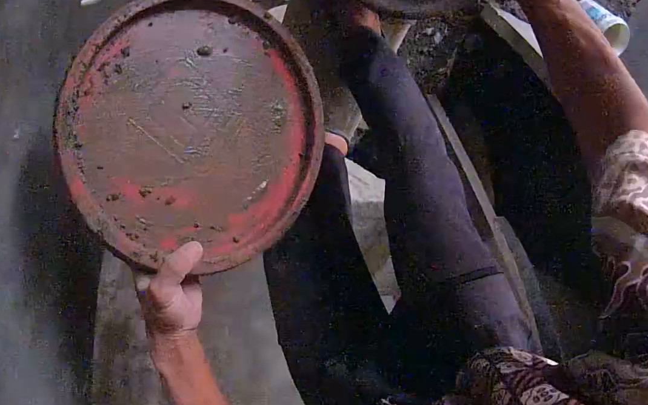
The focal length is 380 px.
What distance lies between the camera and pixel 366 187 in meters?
0.491

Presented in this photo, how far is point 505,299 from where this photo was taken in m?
0.387

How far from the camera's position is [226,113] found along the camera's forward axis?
1.278ft

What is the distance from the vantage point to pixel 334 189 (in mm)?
528

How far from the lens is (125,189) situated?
325 millimetres

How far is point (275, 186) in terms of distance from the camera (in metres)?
0.427
